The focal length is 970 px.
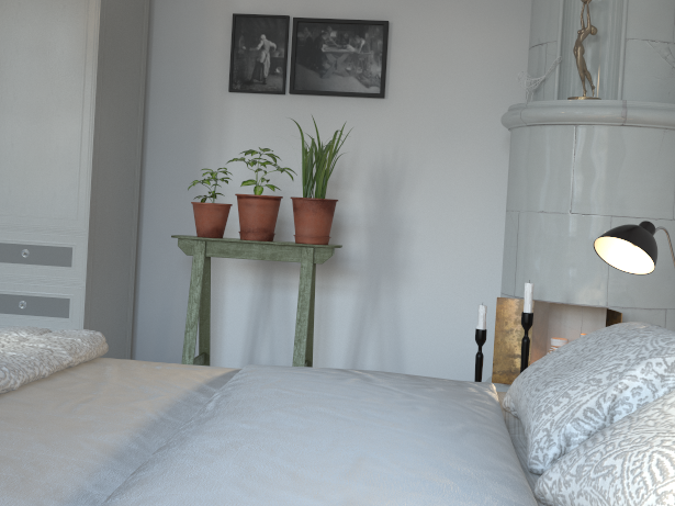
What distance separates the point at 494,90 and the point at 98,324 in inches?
75.3

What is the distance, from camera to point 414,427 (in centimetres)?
142

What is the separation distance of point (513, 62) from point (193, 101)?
140 centimetres

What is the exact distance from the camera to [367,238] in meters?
4.23

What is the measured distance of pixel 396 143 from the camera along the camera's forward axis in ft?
13.8

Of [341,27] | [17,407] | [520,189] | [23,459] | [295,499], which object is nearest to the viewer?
[295,499]

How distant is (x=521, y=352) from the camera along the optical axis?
10.7 feet

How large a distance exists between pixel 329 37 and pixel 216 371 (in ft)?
7.69

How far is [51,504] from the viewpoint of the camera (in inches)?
46.3

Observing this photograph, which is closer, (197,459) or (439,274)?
(197,459)

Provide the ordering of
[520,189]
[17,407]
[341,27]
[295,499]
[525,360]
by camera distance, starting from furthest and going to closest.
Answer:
[341,27] > [520,189] > [525,360] > [17,407] > [295,499]

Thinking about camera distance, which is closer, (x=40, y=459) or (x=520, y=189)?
(x=40, y=459)

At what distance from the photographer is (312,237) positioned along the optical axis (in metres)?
3.72

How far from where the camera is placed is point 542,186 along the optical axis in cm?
349

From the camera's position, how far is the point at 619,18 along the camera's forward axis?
3.46 m

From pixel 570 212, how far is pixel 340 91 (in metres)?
1.25

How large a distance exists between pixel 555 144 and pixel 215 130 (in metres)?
1.55

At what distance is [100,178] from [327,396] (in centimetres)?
234

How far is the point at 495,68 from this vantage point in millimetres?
4153

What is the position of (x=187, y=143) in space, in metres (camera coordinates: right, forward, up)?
(-0.67, 4.28, 0.49)

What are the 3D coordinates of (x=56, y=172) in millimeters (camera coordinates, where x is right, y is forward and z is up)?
(-1042, 3582, 297)

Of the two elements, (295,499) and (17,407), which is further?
(17,407)

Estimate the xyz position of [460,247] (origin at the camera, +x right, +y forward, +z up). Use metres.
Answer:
(0.53, 4.20, 0.02)
